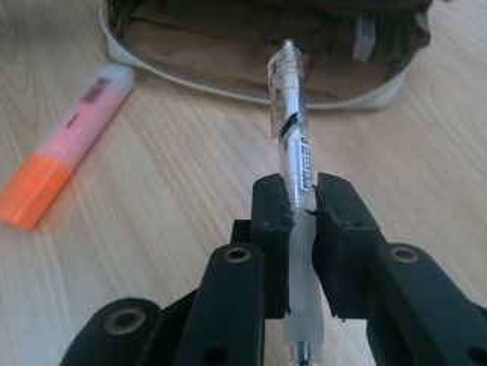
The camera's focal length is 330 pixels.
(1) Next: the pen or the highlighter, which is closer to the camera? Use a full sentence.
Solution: Comparing how far the pen and the highlighter are from the camera, the nearer is the pen.
